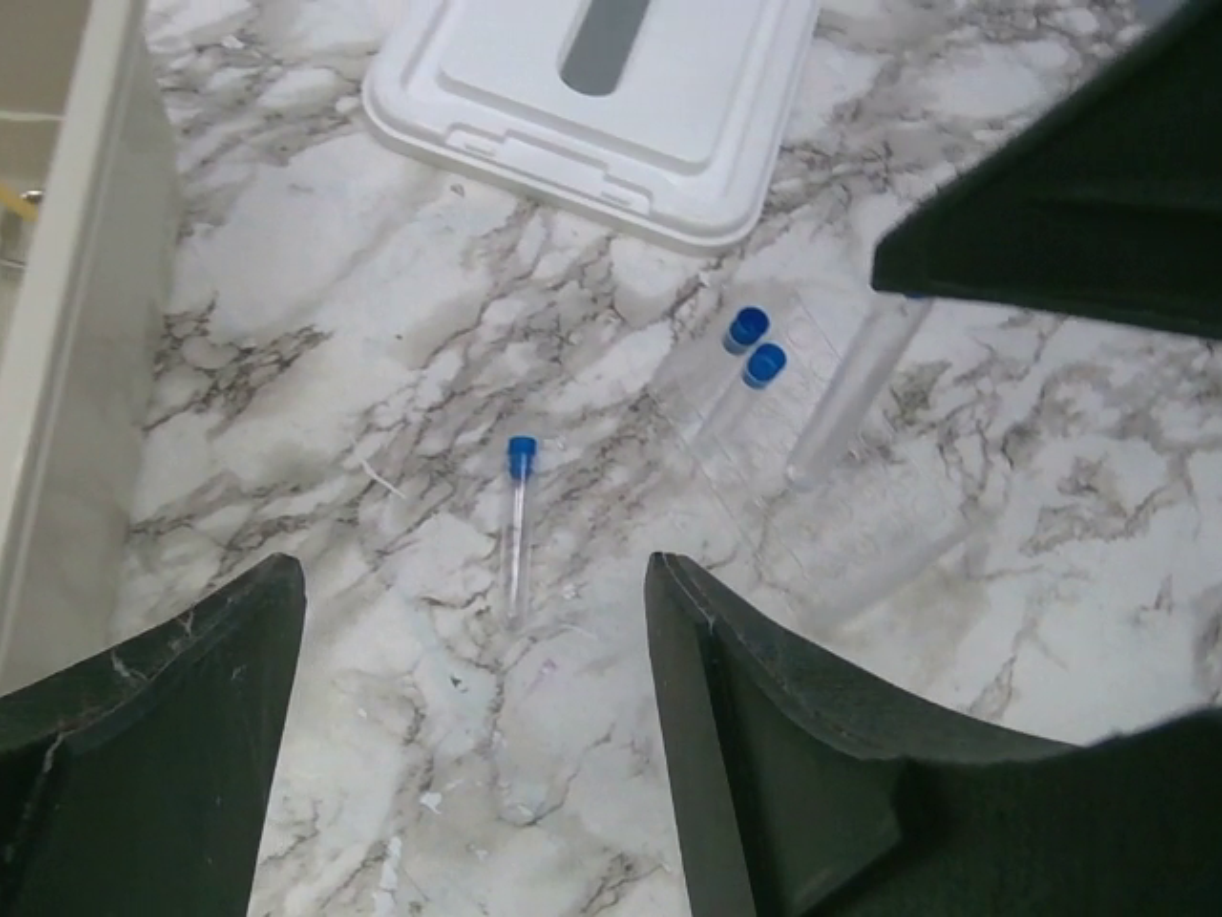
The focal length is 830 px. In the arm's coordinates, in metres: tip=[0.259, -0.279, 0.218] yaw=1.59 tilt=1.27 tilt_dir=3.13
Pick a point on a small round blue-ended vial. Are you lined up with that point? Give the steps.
Small round blue-ended vial: at (751, 323)
Going straight down, the gripper lands at: (445, 706)
Error right in the image ~ 0.106 m
Error up in the image ~ 0.129 m
Image right, in the arm's axes = (cos(yaw), sin(yaw)) = (cos(1.59), sin(1.59)) = (-0.019, 1.000)
Image up, in the arm's axes = (-sin(yaw), cos(yaw)) = (-1.000, -0.019)
Move = error right * image right + error up * image up = 0.106 * (-0.019, 1.000) + 0.129 * (-1.000, -0.019) = (-0.131, 0.104) m
New position = tip + move = (0.259, -0.279) + (-0.131, 0.104) = (0.128, -0.175) m
Length of the move = sqrt((-0.131)**2 + 0.104**2) = 0.167 m
Lined up (within 0.02 m)? 0.167 >= 0.02, so no
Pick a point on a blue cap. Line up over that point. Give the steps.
Blue cap: at (520, 447)
Going straight down, the gripper lands at: (445, 706)
Error right in the image ~ 0.029 m
Error up in the image ~ 0.108 m
Image right, in the arm's axes = (cos(yaw), sin(yaw)) = (cos(1.59), sin(1.59)) = (-0.019, 1.000)
Image up, in the arm's axes = (-sin(yaw), cos(yaw)) = (-1.000, -0.019)
Move = error right * image right + error up * image up = 0.029 * (-0.019, 1.000) + 0.108 * (-1.000, -0.019) = (-0.109, 0.027) m
New position = tip + move = (0.259, -0.279) + (-0.109, 0.027) = (0.150, -0.252) m
Length of the move = sqrt((-0.109)**2 + 0.027**2) = 0.112 m
Lined up to begin with (within 0.02 m)? 0.112 >= 0.02, so no
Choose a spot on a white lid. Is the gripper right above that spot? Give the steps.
White lid: at (650, 153)
Going straight down, the gripper lands at: (445, 706)
Error right in the image ~ 0.095 m
Error up in the image ~ 0.272 m
Image right, in the arm's axes = (cos(yaw), sin(yaw)) = (cos(1.59), sin(1.59)) = (-0.019, 1.000)
Image up, in the arm's axes = (-sin(yaw), cos(yaw)) = (-1.000, -0.019)
Move = error right * image right + error up * image up = 0.095 * (-0.019, 1.000) + 0.272 * (-1.000, -0.019) = (-0.274, 0.090) m
New position = tip + move = (0.259, -0.279) + (-0.274, 0.090) = (-0.015, -0.189) m
Length of the move = sqrt((-0.274)**2 + 0.090**2) = 0.288 m
Lined up (within 0.02 m)? 0.288 >= 0.02, so no
